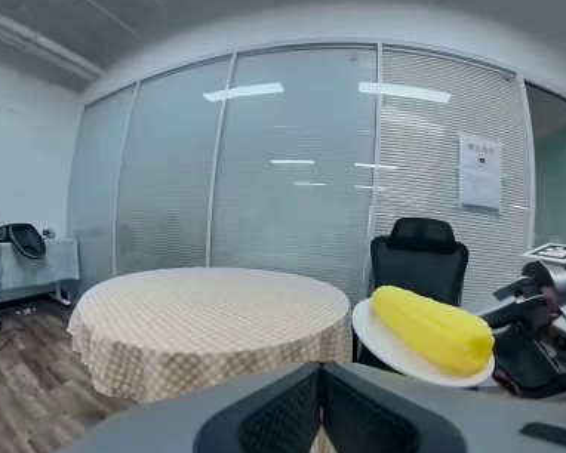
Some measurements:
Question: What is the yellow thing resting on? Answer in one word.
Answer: Plate

Question: How far off is the corn located at 431,329 from the point at 246,80 (feet)? Use a full sentence.
Answer: From the point at 246,80 to the corn located at 431,329 it is 6.3ft.

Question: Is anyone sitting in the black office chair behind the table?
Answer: No, it's empty.

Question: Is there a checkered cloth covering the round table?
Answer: Yes, there is.

Question: Along the viewing direction, how far away is the point at 341,173 (feet)? Use a full sentence.
Answer: Looking through the camera, the point at 341,173 is about 4.5ft away.

